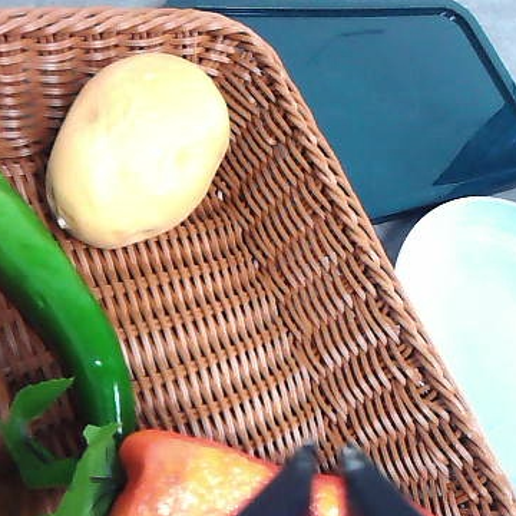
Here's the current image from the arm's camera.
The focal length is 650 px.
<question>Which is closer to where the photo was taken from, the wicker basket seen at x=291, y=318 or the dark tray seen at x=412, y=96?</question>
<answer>wicker basket</answer>
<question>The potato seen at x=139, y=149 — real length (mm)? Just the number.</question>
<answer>89</answer>
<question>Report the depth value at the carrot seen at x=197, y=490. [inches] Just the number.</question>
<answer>8.5</answer>
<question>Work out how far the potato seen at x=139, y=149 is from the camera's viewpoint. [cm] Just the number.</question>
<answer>25.3</answer>
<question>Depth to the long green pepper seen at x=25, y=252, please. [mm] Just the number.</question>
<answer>245</answer>
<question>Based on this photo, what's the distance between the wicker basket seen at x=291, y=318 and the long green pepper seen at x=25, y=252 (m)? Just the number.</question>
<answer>0.123</answer>
